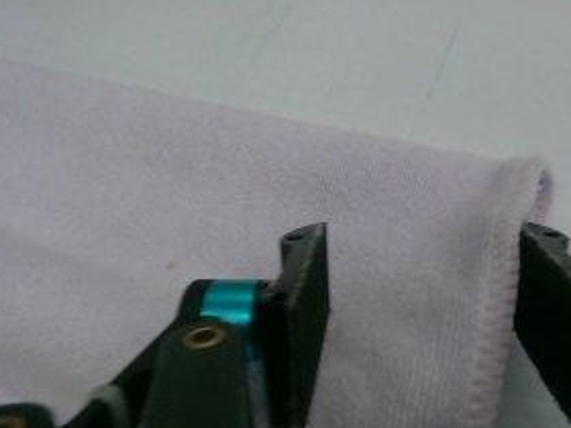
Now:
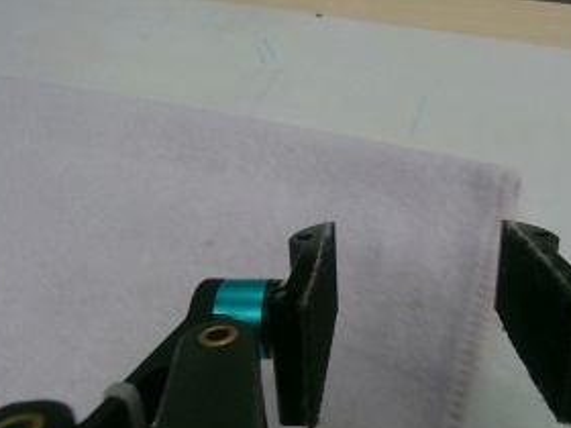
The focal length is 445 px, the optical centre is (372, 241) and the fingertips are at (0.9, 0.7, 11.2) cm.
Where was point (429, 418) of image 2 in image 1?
[440, 419]
